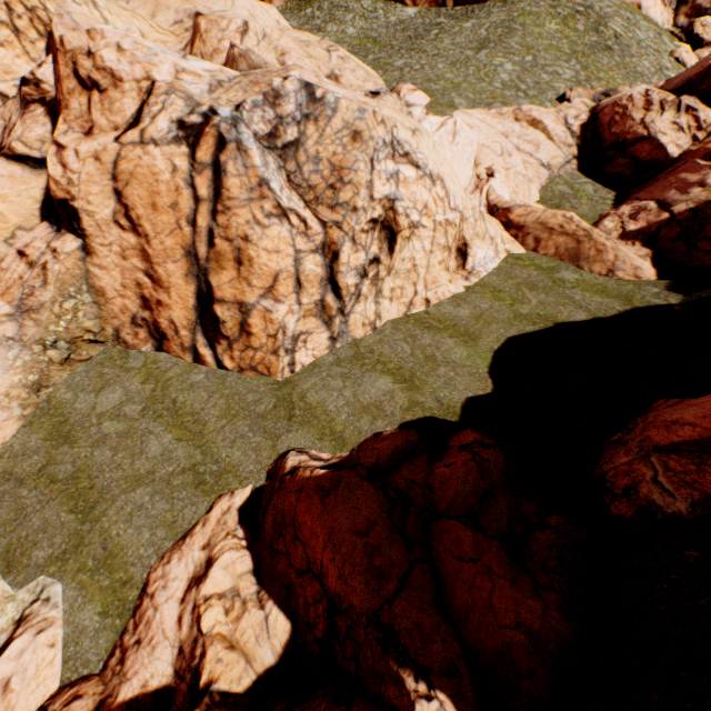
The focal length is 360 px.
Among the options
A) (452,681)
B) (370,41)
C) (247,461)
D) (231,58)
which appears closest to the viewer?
(452,681)

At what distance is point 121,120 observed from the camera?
1174cm

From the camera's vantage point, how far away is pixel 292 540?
8.23m

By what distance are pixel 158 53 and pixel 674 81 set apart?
29.0 metres

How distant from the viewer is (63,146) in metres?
11.8

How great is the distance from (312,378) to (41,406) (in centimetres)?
901

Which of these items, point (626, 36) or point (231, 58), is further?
point (626, 36)

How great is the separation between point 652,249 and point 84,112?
77.0ft

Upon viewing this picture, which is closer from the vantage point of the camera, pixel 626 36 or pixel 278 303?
pixel 278 303

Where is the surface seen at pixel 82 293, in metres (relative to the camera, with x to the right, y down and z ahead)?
(-9.45, -2.14, 12.32)

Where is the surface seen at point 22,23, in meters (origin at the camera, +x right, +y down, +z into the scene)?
(-17.45, -17.39, 18.64)

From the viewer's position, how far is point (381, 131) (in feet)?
38.0

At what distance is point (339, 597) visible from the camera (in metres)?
6.81

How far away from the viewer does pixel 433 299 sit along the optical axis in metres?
14.4

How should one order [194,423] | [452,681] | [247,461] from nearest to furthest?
[452,681] → [247,461] → [194,423]

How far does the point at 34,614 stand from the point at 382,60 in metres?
39.7

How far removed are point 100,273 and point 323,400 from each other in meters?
8.96

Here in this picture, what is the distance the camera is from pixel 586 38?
32.3m

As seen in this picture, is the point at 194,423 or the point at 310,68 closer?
the point at 194,423

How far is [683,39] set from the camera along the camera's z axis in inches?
1580

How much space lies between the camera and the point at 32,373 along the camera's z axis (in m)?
11.7

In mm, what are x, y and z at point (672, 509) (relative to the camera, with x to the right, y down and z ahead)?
(5740, 2785, 6434)

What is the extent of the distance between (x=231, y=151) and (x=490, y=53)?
30.9 m
